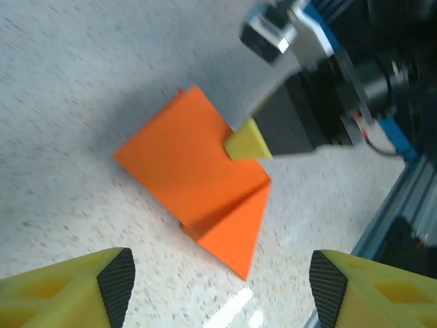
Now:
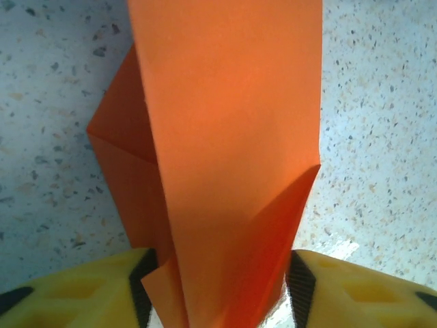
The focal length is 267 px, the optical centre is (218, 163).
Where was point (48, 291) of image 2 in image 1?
on the gripper
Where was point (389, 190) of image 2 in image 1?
[275, 234]
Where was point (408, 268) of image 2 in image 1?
[299, 276]
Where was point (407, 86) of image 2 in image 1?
[274, 183]
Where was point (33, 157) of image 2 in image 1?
[121, 230]
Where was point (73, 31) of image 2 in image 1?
[132, 188]
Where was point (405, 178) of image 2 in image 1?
[284, 227]
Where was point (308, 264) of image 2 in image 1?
on the gripper
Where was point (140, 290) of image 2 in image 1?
on the gripper
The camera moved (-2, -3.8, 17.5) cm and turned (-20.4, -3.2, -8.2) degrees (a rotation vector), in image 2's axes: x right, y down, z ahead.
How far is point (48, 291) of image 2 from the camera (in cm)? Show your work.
Same point in image 1: it moves with the camera, so can't triangulate
Depth ≈ 6.2 cm
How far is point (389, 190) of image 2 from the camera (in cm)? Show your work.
Same point in image 1: (275, 234)
Lens distortion: small
Without the rotation = (275, 234) rotated by (20.4, 3.2, 8.2) degrees = (285, 146)
Disparity in x = 285 − 389 = -104 px
Pixels from centre = 285 − 218 = 67 px
Depth = (focal length × move right − pixels from centre × move ahead) / disparity = (267 × (-2) − 67 × 17.5) / (-104) = (-534 − 1172.5) / (-104) = -1706.5 / (-104) = 16.4 cm
